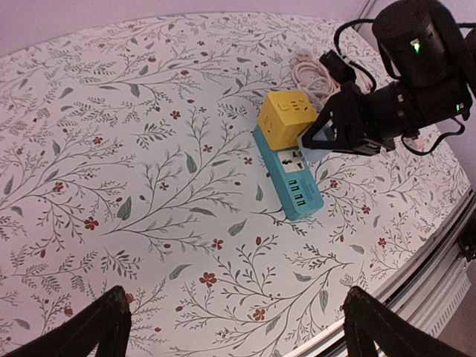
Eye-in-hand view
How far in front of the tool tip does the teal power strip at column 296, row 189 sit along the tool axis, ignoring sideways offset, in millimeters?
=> about 237 mm
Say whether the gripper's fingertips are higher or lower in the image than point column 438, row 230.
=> lower
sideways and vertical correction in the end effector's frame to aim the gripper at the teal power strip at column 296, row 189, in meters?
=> right 0.081 m and down 0.073 m
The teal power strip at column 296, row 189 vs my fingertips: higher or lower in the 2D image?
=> higher
